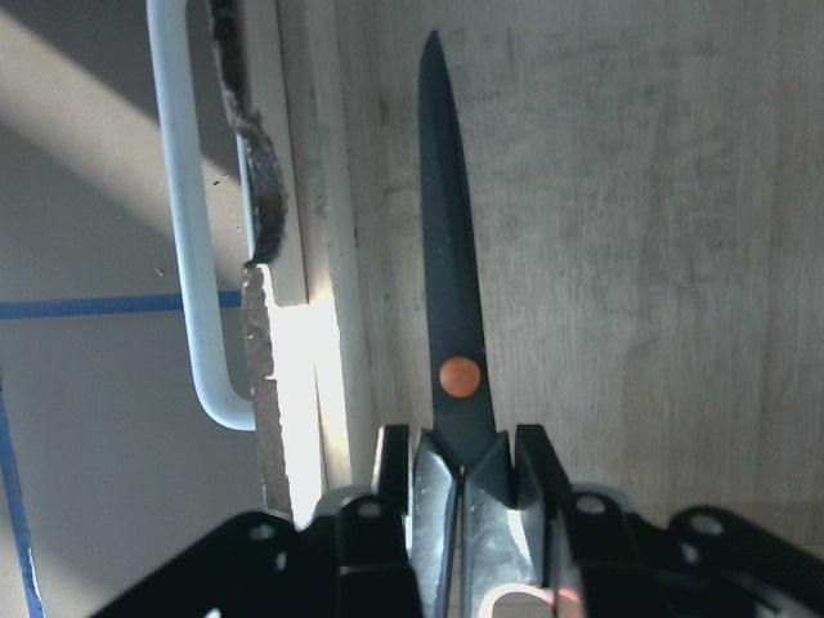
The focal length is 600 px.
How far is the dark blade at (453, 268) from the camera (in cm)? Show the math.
True span ≈ 10.0 cm
Edge pixels: (440, 41), (466, 464)
Apparent span = √((466 - 440)² + (464 - 41)²) = 424 px
Depth = focal length · true span / apparent span = 600 · 10.0 / 424 = 14.2 cm
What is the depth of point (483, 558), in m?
0.136
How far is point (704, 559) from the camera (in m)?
0.097
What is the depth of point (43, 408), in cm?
34.7
